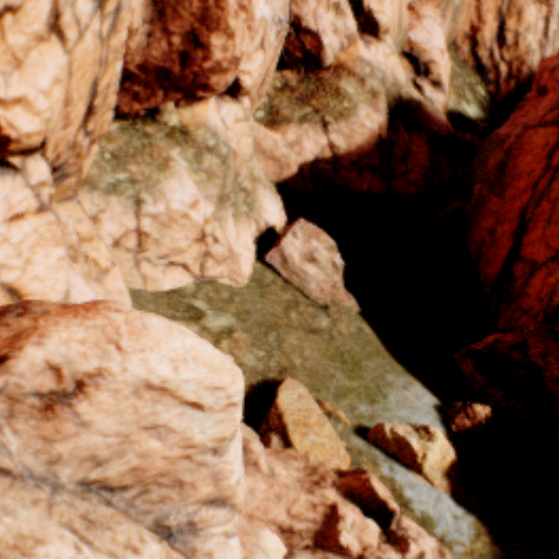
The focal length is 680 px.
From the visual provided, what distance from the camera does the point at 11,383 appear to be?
7.39 m

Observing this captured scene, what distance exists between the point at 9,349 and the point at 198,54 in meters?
12.0

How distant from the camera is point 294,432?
1577cm

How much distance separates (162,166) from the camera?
19.0 metres

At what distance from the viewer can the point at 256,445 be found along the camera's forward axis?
1268 centimetres

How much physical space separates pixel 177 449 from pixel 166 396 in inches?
33.9

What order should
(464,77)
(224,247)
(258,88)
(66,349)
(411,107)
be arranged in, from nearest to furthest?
(66,349)
(224,247)
(258,88)
(411,107)
(464,77)

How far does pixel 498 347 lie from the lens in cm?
2131

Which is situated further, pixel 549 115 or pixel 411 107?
pixel 411 107

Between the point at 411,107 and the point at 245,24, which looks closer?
the point at 245,24

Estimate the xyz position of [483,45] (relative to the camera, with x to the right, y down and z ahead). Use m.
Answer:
(13.42, -15.14, 44.05)

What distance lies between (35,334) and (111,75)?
790cm

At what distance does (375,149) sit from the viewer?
3017 centimetres

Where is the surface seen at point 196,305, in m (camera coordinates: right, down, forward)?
(-2.23, 0.76, 19.33)

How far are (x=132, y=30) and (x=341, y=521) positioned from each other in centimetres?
1152

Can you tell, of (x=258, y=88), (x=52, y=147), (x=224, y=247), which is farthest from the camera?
(x=258, y=88)

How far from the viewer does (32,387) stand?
7419mm

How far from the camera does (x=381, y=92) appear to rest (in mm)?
31012

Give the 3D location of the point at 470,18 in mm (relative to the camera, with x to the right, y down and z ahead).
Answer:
(12559, -16871, 44078)

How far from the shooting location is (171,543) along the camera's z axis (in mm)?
8762

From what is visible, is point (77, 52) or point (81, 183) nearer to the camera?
point (77, 52)

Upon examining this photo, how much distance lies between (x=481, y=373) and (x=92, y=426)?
16.6 metres

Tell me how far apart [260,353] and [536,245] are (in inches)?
462
